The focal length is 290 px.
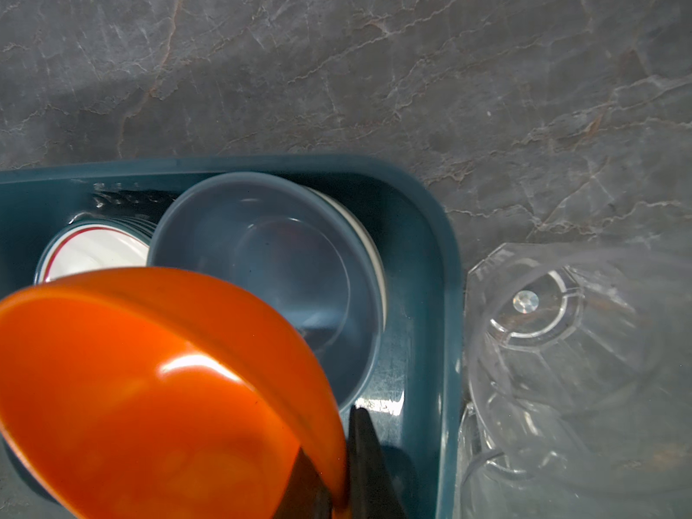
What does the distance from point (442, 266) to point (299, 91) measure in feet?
0.494

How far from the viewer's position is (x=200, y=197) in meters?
0.127

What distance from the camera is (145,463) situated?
110mm

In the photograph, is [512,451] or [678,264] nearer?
[678,264]

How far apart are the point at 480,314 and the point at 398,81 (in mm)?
147

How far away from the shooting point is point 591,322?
17.7cm

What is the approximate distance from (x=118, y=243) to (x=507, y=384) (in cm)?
28.3

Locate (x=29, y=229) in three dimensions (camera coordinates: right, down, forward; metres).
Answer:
(-0.261, -0.024, 0.230)

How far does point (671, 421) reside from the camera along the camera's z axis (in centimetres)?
17.6

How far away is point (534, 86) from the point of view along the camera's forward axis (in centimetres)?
16.4

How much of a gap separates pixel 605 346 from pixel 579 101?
13.2cm

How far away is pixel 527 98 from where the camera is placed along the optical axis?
16.6cm

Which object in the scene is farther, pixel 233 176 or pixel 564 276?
pixel 564 276

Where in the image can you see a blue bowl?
[263,270]

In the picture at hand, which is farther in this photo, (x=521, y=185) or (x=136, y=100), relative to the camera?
(x=136, y=100)

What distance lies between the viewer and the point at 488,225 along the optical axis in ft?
0.596

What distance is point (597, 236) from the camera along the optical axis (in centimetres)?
16.9

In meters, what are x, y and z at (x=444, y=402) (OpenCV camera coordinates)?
(0.044, 0.060, 0.132)
